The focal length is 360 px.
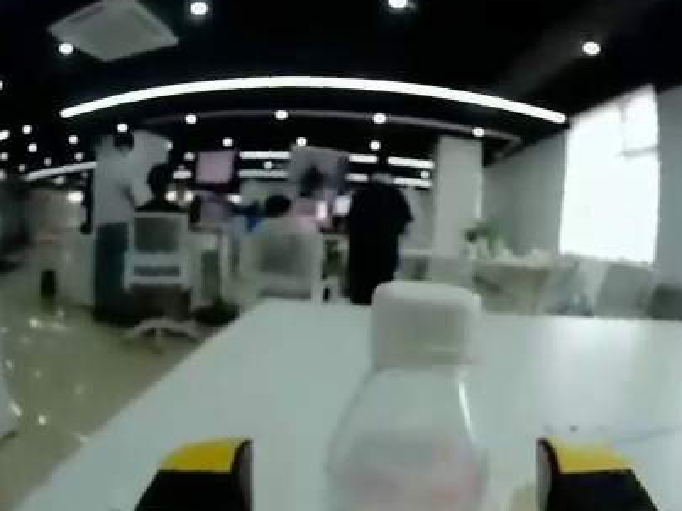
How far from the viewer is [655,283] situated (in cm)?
173.3

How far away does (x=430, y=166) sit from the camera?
18.189 feet

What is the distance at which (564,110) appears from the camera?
3762mm

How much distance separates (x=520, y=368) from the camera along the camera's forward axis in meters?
0.478

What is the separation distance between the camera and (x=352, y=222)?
8.335 ft

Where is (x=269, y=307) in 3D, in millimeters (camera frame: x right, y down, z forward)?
(-164, 115, 809)

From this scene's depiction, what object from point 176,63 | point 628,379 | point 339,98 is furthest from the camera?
point 339,98

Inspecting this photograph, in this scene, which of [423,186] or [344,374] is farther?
[423,186]

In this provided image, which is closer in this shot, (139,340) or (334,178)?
(139,340)

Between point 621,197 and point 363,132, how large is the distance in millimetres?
3936

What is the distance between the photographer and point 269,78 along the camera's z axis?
12.206 feet

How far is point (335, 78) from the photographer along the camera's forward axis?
3662 millimetres

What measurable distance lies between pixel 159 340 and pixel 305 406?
8.828 feet

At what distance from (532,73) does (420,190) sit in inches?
104.95

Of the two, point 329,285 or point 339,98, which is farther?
point 339,98

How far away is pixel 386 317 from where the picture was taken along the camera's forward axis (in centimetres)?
9.3

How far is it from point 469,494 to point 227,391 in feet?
1.142

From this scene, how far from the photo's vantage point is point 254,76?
12.645 ft

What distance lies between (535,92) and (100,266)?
5061mm

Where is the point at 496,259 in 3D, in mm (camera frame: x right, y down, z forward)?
(1397, 21, 3033)

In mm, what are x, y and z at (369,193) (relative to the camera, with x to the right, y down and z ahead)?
(194, -432, 2484)

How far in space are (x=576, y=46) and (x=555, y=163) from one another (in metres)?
1.892

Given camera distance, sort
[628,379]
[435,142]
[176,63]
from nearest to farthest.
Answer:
1. [628,379]
2. [176,63]
3. [435,142]
